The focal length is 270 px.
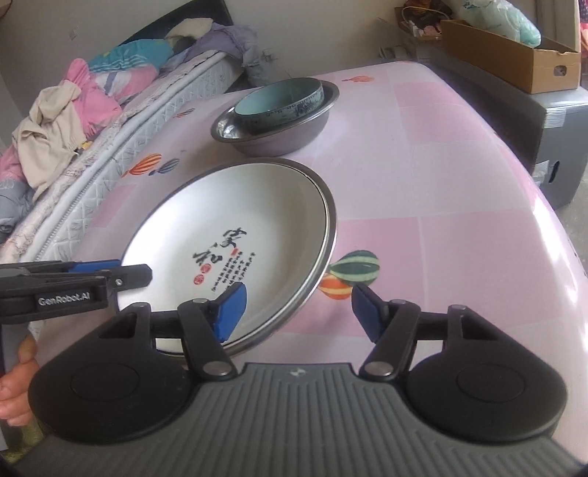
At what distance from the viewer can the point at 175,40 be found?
1.337 metres

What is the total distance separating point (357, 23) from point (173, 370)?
1894 mm

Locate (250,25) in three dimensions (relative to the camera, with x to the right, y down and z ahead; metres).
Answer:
(-0.309, -1.318, 1.449)

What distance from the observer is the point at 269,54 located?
5.272 ft

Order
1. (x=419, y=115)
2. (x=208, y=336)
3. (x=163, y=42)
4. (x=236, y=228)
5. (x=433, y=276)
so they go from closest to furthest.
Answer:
(x=208, y=336) < (x=433, y=276) < (x=236, y=228) < (x=419, y=115) < (x=163, y=42)

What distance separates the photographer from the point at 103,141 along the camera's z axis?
64.5 cm

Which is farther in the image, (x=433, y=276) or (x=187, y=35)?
(x=187, y=35)

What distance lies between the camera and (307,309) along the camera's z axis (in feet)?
0.589

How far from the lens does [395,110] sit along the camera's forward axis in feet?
1.070

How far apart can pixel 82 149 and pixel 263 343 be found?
3.031 feet

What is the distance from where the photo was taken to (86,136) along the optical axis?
0.765 m

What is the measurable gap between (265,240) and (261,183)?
2.31 inches

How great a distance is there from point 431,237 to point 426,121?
0.590 ft

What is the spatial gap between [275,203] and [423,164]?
0.146 meters

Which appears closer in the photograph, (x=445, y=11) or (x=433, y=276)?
(x=433, y=276)

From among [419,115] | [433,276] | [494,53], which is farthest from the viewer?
[494,53]

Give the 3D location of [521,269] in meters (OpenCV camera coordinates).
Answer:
(0.157, 0.032, 0.143)

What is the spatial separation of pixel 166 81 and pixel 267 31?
3.075ft

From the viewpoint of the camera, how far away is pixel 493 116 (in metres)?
0.578

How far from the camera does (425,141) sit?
266mm

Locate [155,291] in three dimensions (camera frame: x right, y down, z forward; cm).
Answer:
(-12.2, 5.8, 20.9)

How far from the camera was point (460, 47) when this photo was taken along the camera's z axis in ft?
1.909
